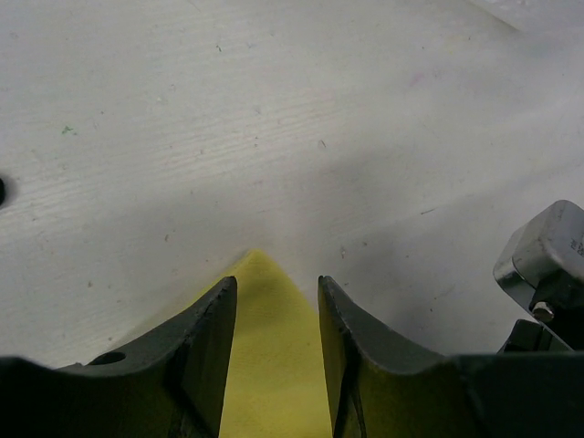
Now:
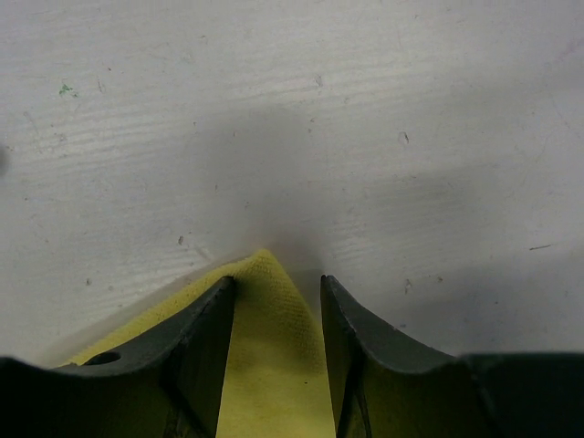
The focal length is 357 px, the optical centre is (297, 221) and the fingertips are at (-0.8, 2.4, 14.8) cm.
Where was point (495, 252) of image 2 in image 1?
[399, 218]
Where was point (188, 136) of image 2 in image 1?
[167, 156]
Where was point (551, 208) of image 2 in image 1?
[429, 183]
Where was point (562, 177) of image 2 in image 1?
[431, 161]
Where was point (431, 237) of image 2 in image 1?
[353, 213]
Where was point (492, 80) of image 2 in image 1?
[372, 101]
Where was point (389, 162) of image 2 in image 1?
[314, 162]
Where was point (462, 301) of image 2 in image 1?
[383, 259]
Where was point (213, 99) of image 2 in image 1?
[184, 128]
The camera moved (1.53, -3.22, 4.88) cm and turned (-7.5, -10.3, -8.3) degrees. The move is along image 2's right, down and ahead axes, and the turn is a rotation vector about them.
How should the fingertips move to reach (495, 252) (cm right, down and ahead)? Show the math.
In image 1: (399, 218)
Lens distortion: small
With the camera's turn undone = (399, 218) rotated by (7.5, 10.3, 8.3) degrees = (477, 190)
Parallax in y = 190 - 252 = -62 px
Pixels from centre = 190 - 221 = -31 px
Depth = (focal length * move down - pixels from centre * move ahead) / parallax = (357 * (-3.22) - (-31) * 4.88) / (-62) = (-1149.54 - (-151.28)) / (-62) = -998.26 / (-62) = 16.1 cm
Right of the camera = (x - centre x) * depth / focal length = (495 - 297) * 16.1 / 357 = 8.9 cm
Down from the camera = (y - centre y) * depth / focal length = (252 - 221) * 16.1 / 357 = 1.4 cm
Offset = (right, down, depth) - fingertips = (8.9, 1.4, 16.1) - (-0.8, 2.4, 14.8) = (9.7, -1.0, 1.3) cm
If I closed now, would that point be between the fingertips? no
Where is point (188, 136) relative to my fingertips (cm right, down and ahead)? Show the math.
In image 1: (167, 156)
Lens distortion: small
With the camera's turn undone = (167, 156) rotated by (7.5, 10.3, 8.3) degrees = (246, 97)
Parallax in x = 246 - 188 = 58 px
Pixels from centre = 246 - 297 = -51 px
Depth = (focal length * move right - pixels from centre * move ahead) / parallax = (357 * 1.53 - (-51) * 4.88) / 58 = (546.21 - (-248.88)) / 58 = 795.09 / 58 = 13.7 cm
Right of the camera = (x - centre x) * depth / focal length = (188 - 297) * 13.7 / 357 = -4.2 cm
Down from the camera = (y - centre y) * depth / focal length = (136 - 221) * 13.7 / 357 = -3.3 cm
Offset = (right, down, depth) - fingertips = (-4.2, -3.3, 13.7) - (-0.8, 2.4, 14.8) = (-3.4, -5.7, -1.1) cm
If I closed now, would that point be between the fingertips? no
